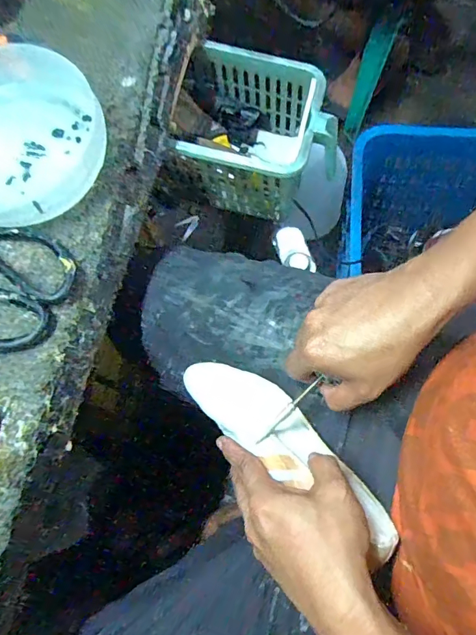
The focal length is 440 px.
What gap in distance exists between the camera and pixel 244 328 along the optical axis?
0.437 m

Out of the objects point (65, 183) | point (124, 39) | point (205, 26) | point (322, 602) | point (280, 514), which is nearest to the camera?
point (322, 602)

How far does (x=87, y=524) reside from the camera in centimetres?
36.2

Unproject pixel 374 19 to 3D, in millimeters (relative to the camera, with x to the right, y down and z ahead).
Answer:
(260, -538, 857)

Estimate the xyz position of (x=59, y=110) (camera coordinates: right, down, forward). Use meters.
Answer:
(-0.150, -0.175, 0.441)

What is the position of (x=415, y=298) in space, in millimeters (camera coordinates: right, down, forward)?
(130, -12, 307)

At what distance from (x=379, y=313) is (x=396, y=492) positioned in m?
0.148

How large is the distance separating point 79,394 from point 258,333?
0.168 m

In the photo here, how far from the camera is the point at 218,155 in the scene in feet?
1.666

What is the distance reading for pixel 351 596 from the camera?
24.8 centimetres

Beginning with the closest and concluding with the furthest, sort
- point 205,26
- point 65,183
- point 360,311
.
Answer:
point 360,311
point 65,183
point 205,26

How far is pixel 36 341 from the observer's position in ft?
1.223

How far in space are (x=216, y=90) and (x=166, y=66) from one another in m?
0.130

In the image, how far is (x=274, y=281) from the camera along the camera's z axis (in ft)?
1.483

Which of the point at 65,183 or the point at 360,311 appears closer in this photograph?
the point at 360,311

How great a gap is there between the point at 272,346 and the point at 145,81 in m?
0.279

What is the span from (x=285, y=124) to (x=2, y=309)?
1.388 feet

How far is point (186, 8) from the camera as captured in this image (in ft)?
1.743

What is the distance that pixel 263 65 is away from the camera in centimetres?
55.6

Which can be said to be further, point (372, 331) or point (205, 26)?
point (205, 26)

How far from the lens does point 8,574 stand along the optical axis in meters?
0.331

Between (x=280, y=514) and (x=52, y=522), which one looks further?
(x=52, y=522)

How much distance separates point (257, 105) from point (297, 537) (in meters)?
0.532
